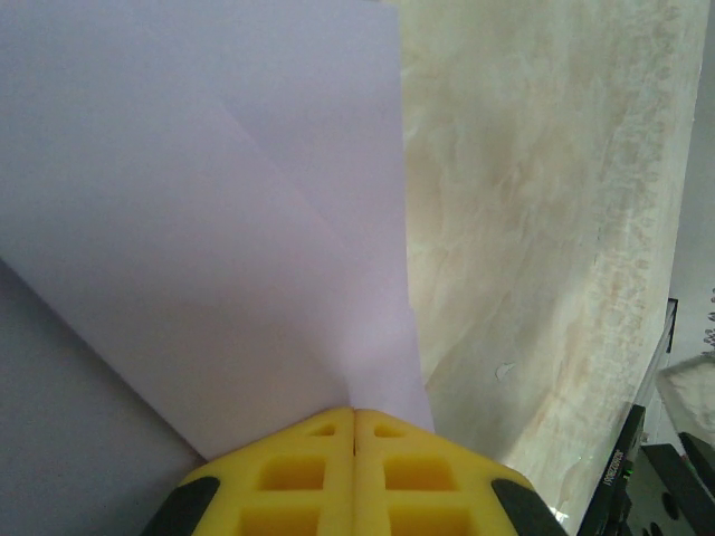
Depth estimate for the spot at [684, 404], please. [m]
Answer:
I'd estimate 0.076 m.
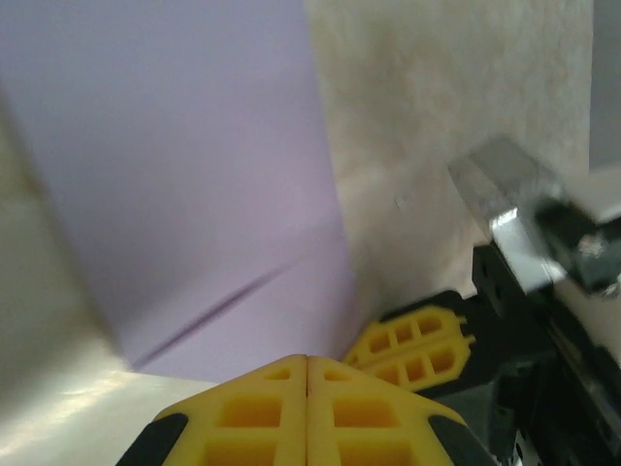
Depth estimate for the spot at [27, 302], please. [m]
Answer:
I'd estimate 0.093 m.
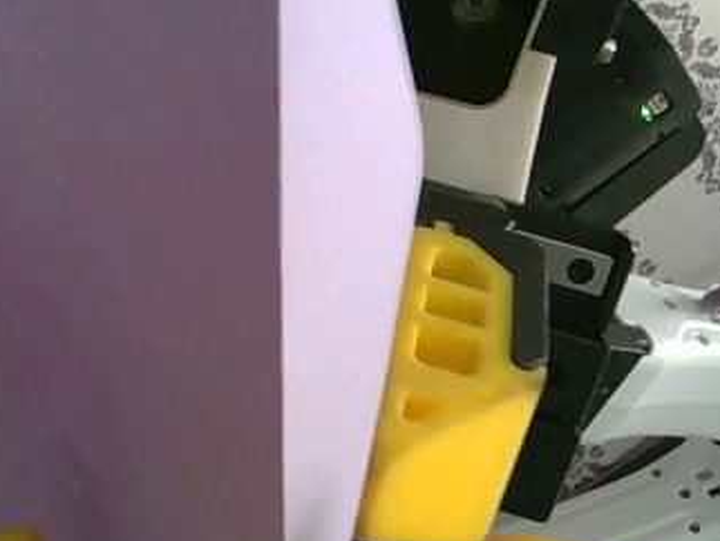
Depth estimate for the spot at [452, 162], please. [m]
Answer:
I'd estimate 0.204 m.
